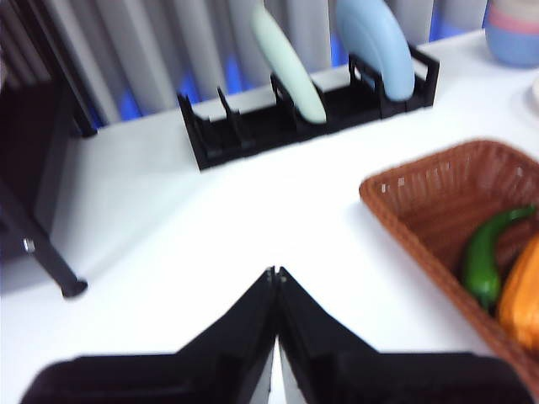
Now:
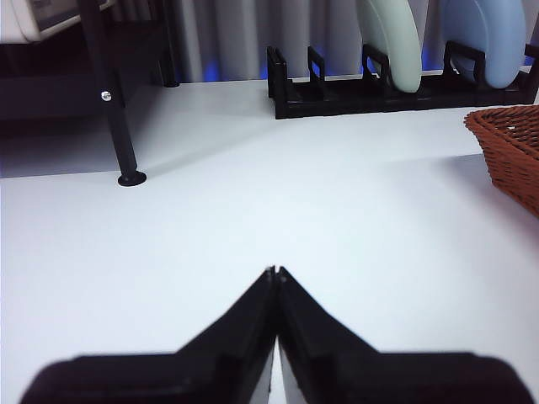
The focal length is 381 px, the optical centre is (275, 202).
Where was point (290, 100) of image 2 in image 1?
[209, 151]
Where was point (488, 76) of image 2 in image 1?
[388, 93]
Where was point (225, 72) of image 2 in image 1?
[141, 105]
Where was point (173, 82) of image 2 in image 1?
[91, 129]
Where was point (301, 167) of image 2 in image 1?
[229, 238]
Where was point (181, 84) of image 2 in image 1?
[99, 130]
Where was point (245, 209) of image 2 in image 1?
[183, 305]
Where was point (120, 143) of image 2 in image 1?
[54, 268]
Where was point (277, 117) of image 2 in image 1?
[201, 167]
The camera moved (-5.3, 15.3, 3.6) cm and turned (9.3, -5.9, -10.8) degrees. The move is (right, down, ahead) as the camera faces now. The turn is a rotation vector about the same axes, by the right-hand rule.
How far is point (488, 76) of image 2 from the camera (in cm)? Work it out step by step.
In image 1: (388, 93)
Lens distortion: small
With the camera's turn undone = (388, 93) rotated by (-9.3, 5.9, 10.8) degrees = (441, 181)
Shift in y = 181 - 76 = 105 px
Pixels from centre = 181 - 202 = -21 px
Depth = (focal length * move down - pixels from centre * move ahead) / shift = (381 * 15.3 - (-21) * 3.6) / 105 = (5829.3 - (-75.6)) / 105 = 5904.9 / 105 = 56.2 cm
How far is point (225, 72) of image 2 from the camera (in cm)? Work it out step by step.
In image 1: (141, 105)
Lens distortion: small
With the camera's turn undone = (141, 105) rotated by (-9.3, 5.9, 10.8) degrees = (200, 152)
Shift in y = 152 - 72 = 80 px
Pixels from centre = 152 - 202 = -50 px
Depth = (focal length * move down - pixels from centre * move ahead) / shift = (381 * 15.3 - (-50) * 3.6) / 80 = (5829.3 - (-180)) / 80 = 6009.3 / 80 = 75.1 cm
